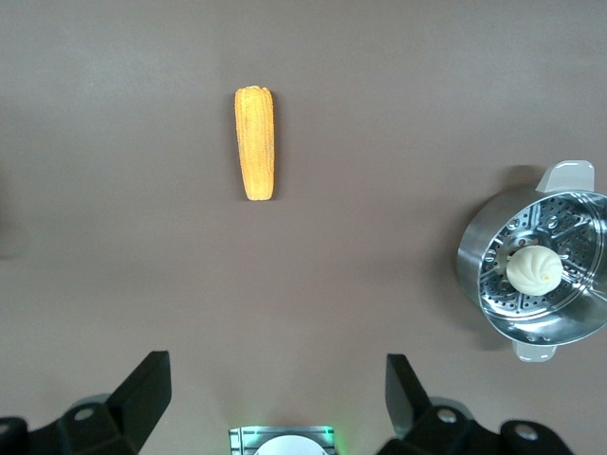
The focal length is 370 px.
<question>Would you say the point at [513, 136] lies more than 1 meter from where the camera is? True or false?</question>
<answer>false</answer>
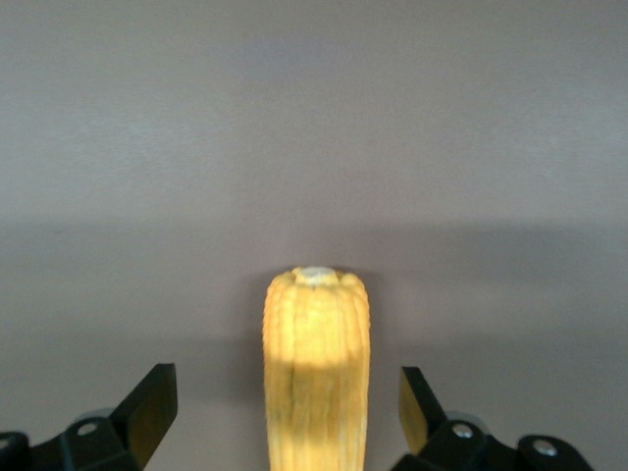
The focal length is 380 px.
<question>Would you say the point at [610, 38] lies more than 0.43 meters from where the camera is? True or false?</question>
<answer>false</answer>
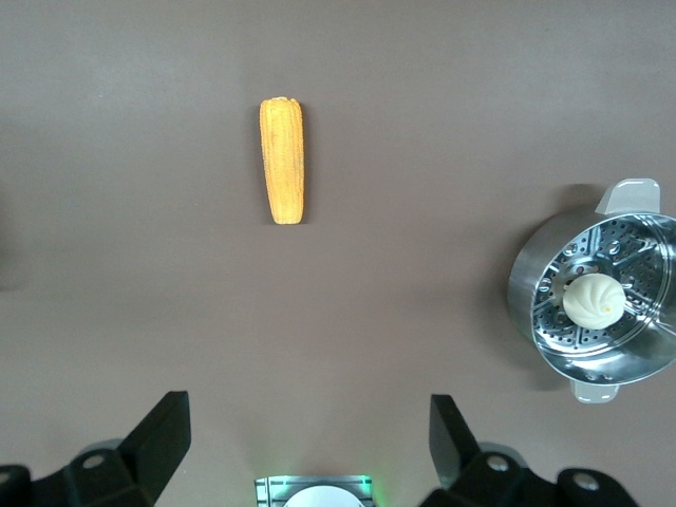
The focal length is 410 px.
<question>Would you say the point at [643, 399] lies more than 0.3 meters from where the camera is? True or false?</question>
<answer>true</answer>
